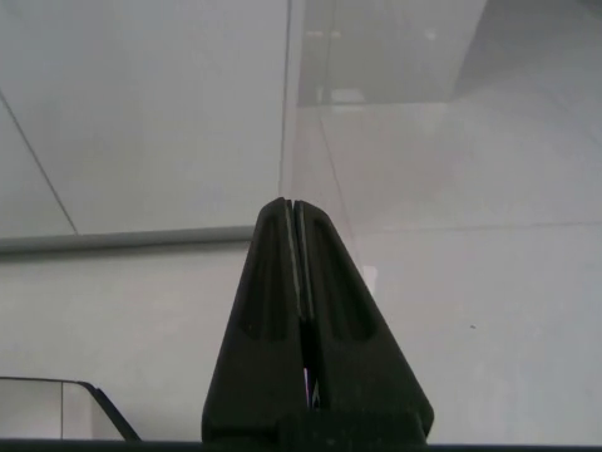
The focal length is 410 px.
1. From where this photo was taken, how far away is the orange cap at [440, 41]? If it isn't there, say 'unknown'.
unknown
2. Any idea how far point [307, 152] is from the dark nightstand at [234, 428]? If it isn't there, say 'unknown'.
unknown
3. Distance from camera: which is greater, point [457, 157] or the floor at [491, 289]? If it isn't there, say 'unknown'.
point [457, 157]
